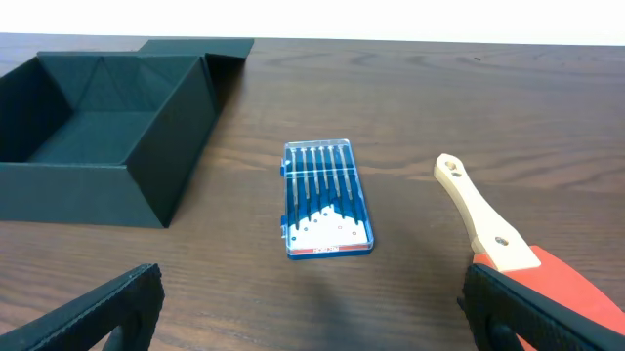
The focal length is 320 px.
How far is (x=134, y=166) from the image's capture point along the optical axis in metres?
0.23

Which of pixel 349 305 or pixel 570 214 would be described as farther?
pixel 570 214

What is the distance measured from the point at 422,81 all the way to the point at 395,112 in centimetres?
9.4

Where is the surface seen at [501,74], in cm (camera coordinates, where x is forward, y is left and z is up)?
(45.8, -28.0, 14.5)

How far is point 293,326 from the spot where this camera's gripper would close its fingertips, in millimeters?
142

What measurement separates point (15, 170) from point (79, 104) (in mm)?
211

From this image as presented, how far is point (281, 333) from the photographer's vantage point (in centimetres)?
21.4

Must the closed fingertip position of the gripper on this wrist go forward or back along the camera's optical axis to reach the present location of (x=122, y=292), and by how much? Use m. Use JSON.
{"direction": "back", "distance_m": 0.019}

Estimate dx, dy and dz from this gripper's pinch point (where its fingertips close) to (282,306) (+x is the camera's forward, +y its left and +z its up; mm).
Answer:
(132, 19, -60)

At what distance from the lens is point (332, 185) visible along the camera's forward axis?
29.7 centimetres

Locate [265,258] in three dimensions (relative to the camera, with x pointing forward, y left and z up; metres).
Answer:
(0.255, 0.036, -0.068)

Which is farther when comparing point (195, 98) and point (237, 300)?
point (195, 98)

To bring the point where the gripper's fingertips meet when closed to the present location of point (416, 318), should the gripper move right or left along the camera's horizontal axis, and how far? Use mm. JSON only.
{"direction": "right", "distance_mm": 74}

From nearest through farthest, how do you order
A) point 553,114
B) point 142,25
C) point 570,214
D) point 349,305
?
point 349,305, point 570,214, point 553,114, point 142,25

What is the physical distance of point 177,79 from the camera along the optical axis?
36.6 cm

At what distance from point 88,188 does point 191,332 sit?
0.14m

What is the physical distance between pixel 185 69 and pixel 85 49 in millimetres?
348

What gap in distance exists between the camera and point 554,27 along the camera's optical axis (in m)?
0.51

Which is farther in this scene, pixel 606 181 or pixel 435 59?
pixel 435 59

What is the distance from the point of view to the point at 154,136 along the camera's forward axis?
0.26 meters

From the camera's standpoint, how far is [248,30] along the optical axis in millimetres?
576

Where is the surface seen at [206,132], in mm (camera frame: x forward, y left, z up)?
(368, 120, 49)

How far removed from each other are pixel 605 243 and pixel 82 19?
2.758ft

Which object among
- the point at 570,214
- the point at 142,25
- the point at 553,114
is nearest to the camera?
the point at 570,214

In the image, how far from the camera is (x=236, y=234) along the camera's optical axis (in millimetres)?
272

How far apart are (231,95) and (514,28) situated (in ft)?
1.55

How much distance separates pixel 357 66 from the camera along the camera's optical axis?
48.3 centimetres
